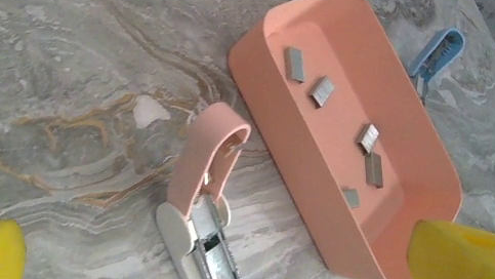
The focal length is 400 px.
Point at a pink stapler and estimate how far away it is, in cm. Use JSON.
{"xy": [195, 213], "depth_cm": 19.0}
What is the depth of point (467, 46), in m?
0.514
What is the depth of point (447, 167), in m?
0.299
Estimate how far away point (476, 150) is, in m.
0.432
